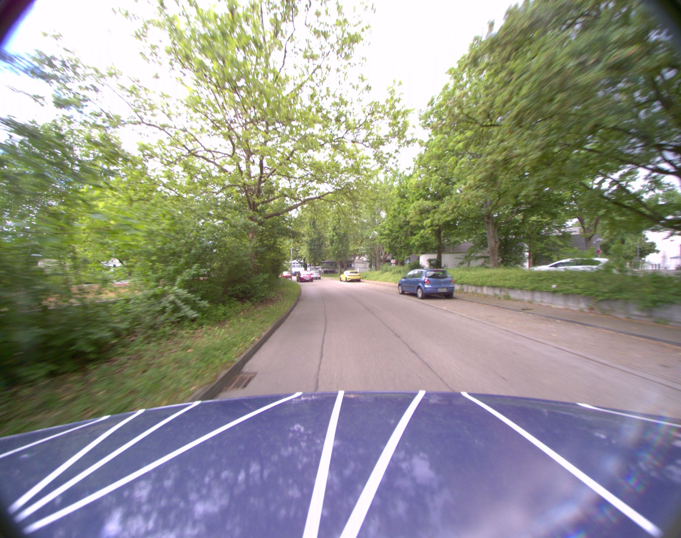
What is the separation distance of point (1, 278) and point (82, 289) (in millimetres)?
3045

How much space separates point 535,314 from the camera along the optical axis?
7.87 meters

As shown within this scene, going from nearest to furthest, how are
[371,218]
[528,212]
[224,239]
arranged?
1. [224,239]
2. [528,212]
3. [371,218]

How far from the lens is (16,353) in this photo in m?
2.61

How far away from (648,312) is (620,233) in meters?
3.79

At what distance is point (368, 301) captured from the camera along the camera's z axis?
12.8 m

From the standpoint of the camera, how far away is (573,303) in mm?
7463

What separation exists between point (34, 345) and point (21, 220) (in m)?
1.85

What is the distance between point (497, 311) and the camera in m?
8.59

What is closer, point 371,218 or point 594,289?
point 594,289

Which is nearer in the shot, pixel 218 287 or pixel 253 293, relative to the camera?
pixel 218 287

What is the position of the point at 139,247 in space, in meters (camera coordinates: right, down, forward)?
(-4.85, -0.58, 5.74)

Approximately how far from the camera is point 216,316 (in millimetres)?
6734

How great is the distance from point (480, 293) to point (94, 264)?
45.3ft

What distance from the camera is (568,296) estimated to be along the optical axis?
7.66 metres

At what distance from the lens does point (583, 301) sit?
7.13 metres

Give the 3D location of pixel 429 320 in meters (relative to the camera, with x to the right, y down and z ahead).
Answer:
(2.85, 1.59, 7.79)

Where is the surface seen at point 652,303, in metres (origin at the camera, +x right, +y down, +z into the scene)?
(7.35, 0.76, 5.67)

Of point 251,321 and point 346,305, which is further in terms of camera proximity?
point 346,305

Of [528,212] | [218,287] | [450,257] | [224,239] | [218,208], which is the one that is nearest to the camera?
[218,208]

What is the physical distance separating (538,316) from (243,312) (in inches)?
386

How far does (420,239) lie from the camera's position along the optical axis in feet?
66.5

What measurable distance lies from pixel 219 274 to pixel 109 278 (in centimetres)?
405
